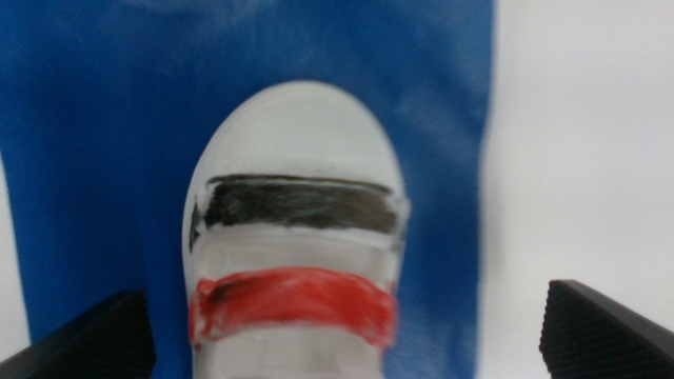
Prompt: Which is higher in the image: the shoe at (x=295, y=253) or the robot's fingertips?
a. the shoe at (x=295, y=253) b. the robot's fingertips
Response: a

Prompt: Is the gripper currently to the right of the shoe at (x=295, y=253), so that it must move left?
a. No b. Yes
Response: b

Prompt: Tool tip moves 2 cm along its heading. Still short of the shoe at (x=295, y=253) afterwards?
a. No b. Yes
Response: a

